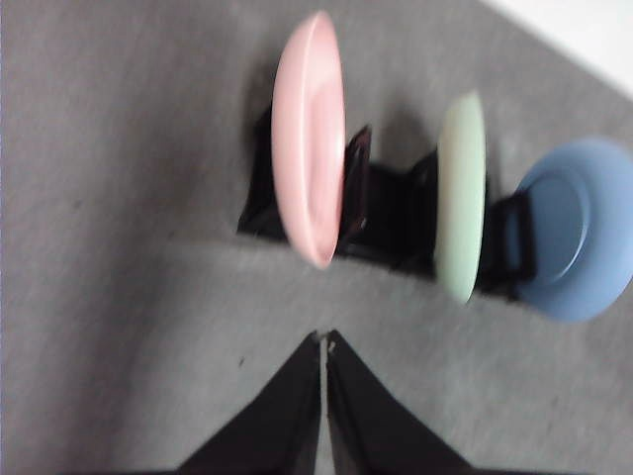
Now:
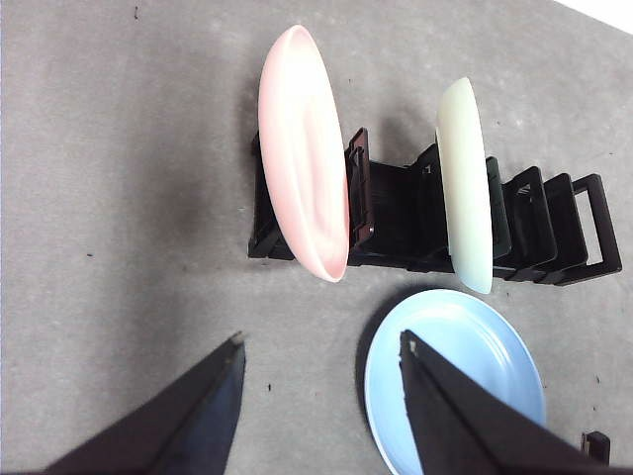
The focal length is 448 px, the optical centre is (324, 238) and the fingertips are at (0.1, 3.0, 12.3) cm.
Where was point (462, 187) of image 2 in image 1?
[458, 195]
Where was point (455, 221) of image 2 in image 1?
[446, 227]
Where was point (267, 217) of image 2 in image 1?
[264, 194]
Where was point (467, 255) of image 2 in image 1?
[452, 262]
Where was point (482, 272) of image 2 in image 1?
[464, 281]
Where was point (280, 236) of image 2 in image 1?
[274, 214]
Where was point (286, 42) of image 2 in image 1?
[310, 29]
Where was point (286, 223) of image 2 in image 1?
[287, 197]
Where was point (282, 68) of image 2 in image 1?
[303, 52]
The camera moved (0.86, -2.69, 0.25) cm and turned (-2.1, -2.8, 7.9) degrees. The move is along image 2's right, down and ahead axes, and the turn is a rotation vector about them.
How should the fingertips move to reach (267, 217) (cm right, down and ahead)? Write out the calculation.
Match in image 1: (264, 194)
Lens distortion: small
Without the rotation = (264, 194) rotated by (2.1, 2.8, -7.9) degrees = (279, 185)
Shift in y = 185 − 217 = -32 px
Pixels from centre = 185 − 238 = -53 px
Depth = (focal length × move down − pixels from centre × move ahead) / shift = (448 × (-2.69) − (-53) × 0.25) / (-32) = (-1205.12 − (-13.25)) / (-32) = -1191.87 / (-32) = 37.2 cm
Right of the camera = (x − centre x) × depth / focal length = (267 − 324) × 37.2 / 448 = -4.7 cm
Down from the camera = (y − centre y) × depth / focal length = (217 − 238) × 37.2 / 448 = -1.7 cm
Offset = (right, down, depth) − fingertips = (-4.7, -1.7, 37.2) − (0.1, 3.0, 12.3) = (-4.8, -4.7, 24.9) cm
Between the fingers? no
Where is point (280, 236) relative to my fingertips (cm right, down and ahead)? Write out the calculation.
Match in image 1: (274, 214)
Lens distortion: small
Without the rotation = (274, 214) rotated by (2.1, 2.8, -7.9) degrees = (292, 203)
Shift in y = 203 − 236 = -33 px
Pixels from centre = 203 − 238 = -35 px
Depth = (focal length × move down − pixels from centre × move ahead) / shift = (448 × (-2.69) − (-35) × 0.25) / (-33) = (-1205.12 − (-8.75)) / (-33) = -1196.37 / (-33) = 36.3 cm
Right of the camera = (x − centre x) × depth / focal length = (280 − 324) × 36.3 / 448 = -3.6 cm
Down from the camera = (y − centre y) × depth / focal length = (236 − 238) × 36.3 / 448 = -0.2 cm
Offset = (right, down, depth) − fingertips = (-3.6, -0.2, 36.3) − (0.1, 3.0, 12.3) = (-3.7, -3.2, 24.0) cm
Between the fingers? no
